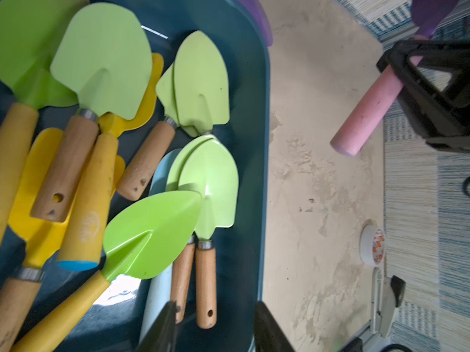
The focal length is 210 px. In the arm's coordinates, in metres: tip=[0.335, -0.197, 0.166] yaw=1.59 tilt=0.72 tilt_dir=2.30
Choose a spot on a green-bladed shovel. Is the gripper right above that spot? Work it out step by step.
Green-bladed shovel: at (153, 231)
Where the gripper would land: (145, 230)
Gap right in the image ≈ 0.008 m
Gap up in the image ≈ -0.002 m
Image right, in the arm's axes = (cos(yaw), sin(yaw)) = (cos(1.59), sin(1.59)) = (-0.019, 1.000)
Image up, in the arm's axes = (-sin(yaw), cos(yaw)) = (-1.000, -0.019)
Move = gap right × image right + gap up × image up = 0.008 × (-0.019, 1.000) + (-0.002) × (-1.000, -0.019) = (0.002, 0.008) m
Target = tip + move = (0.335, -0.197) + (0.002, 0.008) = (0.337, -0.189) m
Length of the move = √(0.002² + 0.008²) = 0.008 m
Lined up (within 0.02 m)? 0.008 < 0.02, so yes
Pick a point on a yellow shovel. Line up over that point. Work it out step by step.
Yellow shovel: at (24, 205)
Where the gripper would land: (145, 230)
Gap right in the image ≈ -0.089 m
Gap up in the image ≈ 0.030 m
Image right, in the arm's axes = (cos(yaw), sin(yaw)) = (cos(1.59), sin(1.59)) = (-0.019, 1.000)
Image up, in the arm's axes = (-sin(yaw), cos(yaw)) = (-1.000, -0.019)
Move = gap right × image right + gap up × image up = -0.089 × (-0.019, 1.000) + 0.030 × (-1.000, -0.019) = (-0.028, -0.090) m
Target = tip + move = (0.335, -0.197) + (-0.028, -0.090) = (0.307, -0.287) m
Length of the move = √((-0.028)² + (-0.090)²) = 0.094 m
Lined up to begin with (within 0.02 m)? 0.094 ≥ 0.02, so no
